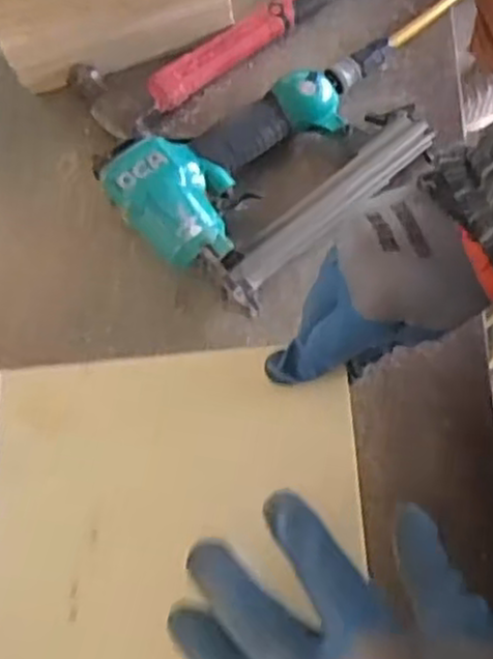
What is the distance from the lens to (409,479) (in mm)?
568

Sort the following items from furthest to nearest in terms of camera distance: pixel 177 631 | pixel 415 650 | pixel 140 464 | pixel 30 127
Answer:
1. pixel 30 127
2. pixel 140 464
3. pixel 177 631
4. pixel 415 650

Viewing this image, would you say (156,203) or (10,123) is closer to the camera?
(156,203)

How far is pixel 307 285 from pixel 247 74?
20.4 cm

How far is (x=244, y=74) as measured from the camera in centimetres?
66.7

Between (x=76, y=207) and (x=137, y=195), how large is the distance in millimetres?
99

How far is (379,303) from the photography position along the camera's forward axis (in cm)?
39.0

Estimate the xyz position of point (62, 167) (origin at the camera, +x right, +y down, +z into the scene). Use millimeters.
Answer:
(-155, -138, 669)

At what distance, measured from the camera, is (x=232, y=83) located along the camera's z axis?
26.26 inches

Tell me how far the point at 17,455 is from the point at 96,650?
0.110 m

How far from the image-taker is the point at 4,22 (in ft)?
1.970

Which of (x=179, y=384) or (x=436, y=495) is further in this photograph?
(x=436, y=495)

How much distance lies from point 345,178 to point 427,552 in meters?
0.315

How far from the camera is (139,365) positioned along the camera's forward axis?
1.556 feet

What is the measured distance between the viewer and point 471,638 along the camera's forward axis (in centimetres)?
35.0

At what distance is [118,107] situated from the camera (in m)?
0.643

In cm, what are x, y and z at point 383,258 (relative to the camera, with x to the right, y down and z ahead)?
(6.9, -3.6, 39.2)

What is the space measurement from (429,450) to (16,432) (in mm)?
282

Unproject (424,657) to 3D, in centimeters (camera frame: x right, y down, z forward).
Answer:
(7.4, 13.3, 33.9)

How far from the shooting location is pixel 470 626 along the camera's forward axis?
1.164 feet

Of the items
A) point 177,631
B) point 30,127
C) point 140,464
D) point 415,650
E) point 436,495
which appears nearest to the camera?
point 415,650

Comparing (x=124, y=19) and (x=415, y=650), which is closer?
(x=415, y=650)

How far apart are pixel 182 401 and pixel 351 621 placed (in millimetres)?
165
